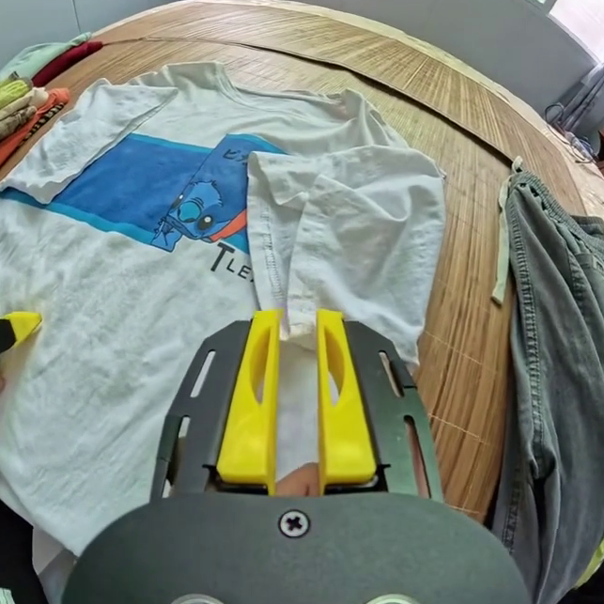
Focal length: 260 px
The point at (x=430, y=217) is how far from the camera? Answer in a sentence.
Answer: The point at (x=430, y=217) lies at roughly 0.232 m from the camera.
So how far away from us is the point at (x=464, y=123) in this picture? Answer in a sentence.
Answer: Along the camera's viewing axis, the point at (x=464, y=123) is 0.430 m out.
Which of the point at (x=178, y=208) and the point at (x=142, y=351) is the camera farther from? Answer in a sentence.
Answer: Of the point at (x=178, y=208) and the point at (x=142, y=351), the more distant from the viewpoint is the point at (x=178, y=208).
